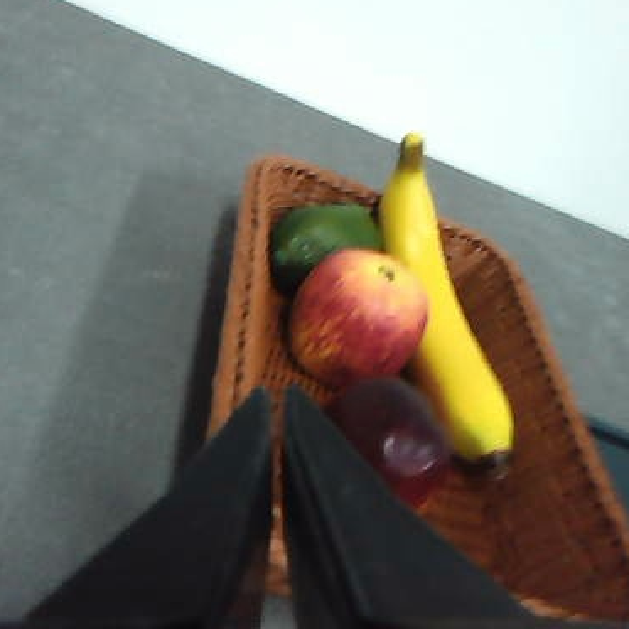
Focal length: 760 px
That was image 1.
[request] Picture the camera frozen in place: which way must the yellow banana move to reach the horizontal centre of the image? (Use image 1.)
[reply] left
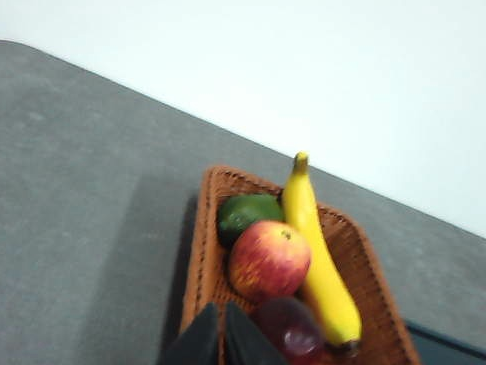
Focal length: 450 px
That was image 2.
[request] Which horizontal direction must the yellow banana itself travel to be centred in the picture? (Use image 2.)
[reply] left
